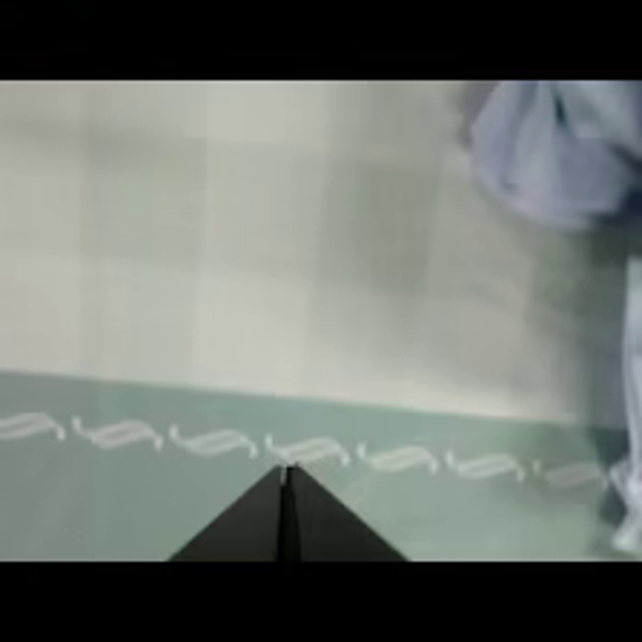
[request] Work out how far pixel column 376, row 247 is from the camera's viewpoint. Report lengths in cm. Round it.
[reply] 24 centimetres.
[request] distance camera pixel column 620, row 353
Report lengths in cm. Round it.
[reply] 26 centimetres.
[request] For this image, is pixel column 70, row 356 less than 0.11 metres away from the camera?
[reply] No.
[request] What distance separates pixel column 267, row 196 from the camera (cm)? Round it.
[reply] 23 centimetres.
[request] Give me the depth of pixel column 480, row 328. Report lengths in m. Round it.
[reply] 0.25 metres.
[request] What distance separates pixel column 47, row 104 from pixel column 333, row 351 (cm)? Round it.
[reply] 13 centimetres.
